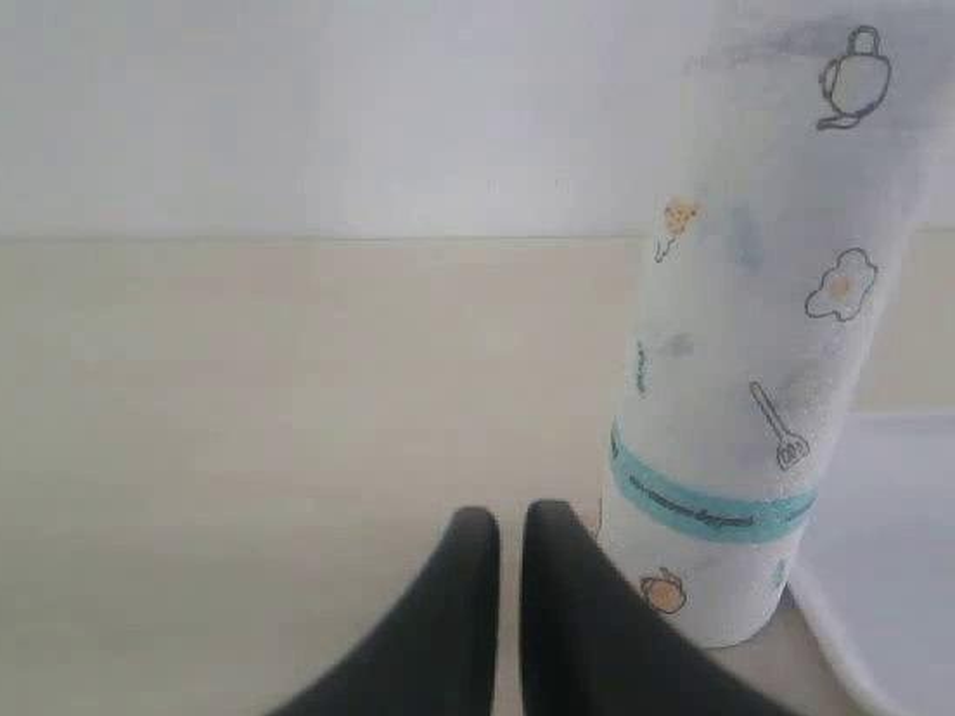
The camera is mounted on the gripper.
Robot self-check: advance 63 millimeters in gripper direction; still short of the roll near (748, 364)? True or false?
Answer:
true
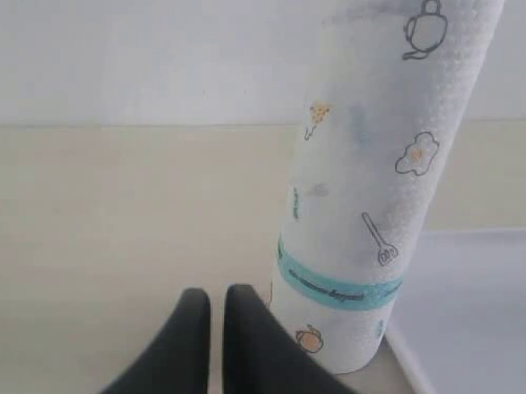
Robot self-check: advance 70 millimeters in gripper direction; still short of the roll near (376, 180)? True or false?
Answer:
true
